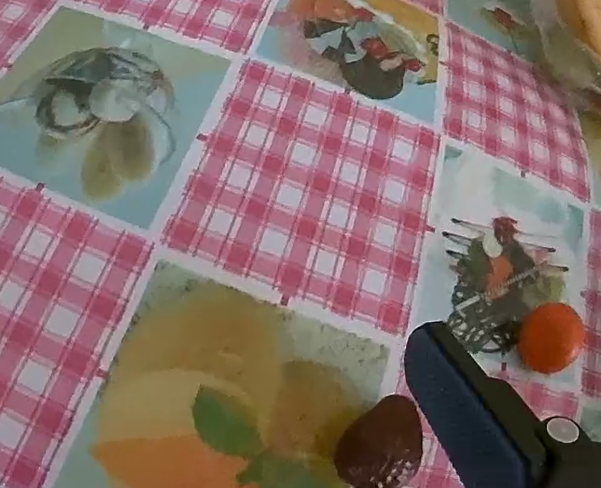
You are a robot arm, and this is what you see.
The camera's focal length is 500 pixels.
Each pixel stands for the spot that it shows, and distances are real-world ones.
What's the spatial distance between the spot at pixel 290,222 and the spot at pixel 538,260?
around 152mm
From the camera's viewpoint, is the spot at pixel 135,142 closer in than the spot at pixel 567,41? (Y/N)
Y
Depth to the spot at pixel 538,260, please.
around 270mm
depth of the spot at pixel 272,409
around 199mm
For this image, determine the depth of the spot at pixel 115,193.
around 213mm
Compute the norm of the vector from the spot at pixel 115,193 to the spot at pixel 567,41.
around 313mm
